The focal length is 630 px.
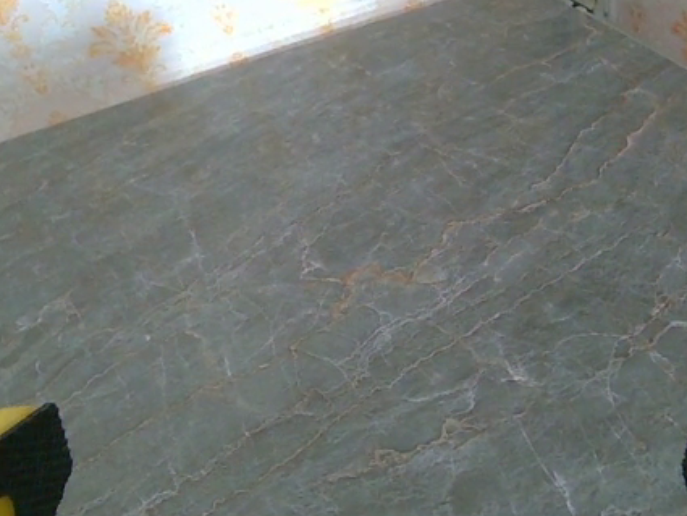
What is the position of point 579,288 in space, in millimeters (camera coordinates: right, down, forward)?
(88, 11, 233)

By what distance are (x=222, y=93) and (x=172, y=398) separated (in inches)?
10.05

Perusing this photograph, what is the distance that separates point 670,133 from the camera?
0.288 meters

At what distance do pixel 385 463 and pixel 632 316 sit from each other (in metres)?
0.099

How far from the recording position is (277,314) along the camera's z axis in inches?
10.27

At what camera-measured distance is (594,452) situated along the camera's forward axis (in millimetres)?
187

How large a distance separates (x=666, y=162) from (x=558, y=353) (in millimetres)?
119

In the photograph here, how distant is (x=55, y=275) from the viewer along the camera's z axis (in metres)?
0.317

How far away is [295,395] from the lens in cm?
22.9

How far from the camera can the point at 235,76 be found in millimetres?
451

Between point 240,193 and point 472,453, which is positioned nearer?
point 472,453

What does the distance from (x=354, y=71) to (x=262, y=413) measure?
26.0 cm

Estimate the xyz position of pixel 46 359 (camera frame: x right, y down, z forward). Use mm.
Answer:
(-124, 42, 273)

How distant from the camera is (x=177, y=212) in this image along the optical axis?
1.099 feet

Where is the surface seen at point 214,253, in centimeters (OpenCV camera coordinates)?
(-6.0, -0.3, 30.1)

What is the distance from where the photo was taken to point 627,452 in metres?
0.184

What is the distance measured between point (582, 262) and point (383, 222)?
90mm

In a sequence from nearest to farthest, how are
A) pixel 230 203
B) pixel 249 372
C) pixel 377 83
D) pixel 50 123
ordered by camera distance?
1. pixel 249 372
2. pixel 230 203
3. pixel 377 83
4. pixel 50 123

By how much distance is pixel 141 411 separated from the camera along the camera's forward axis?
0.788ft

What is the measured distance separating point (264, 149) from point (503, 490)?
0.238 meters

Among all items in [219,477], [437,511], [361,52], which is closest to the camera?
[437,511]

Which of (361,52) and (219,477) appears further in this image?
(361,52)

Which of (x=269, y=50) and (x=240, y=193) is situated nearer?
(x=240, y=193)
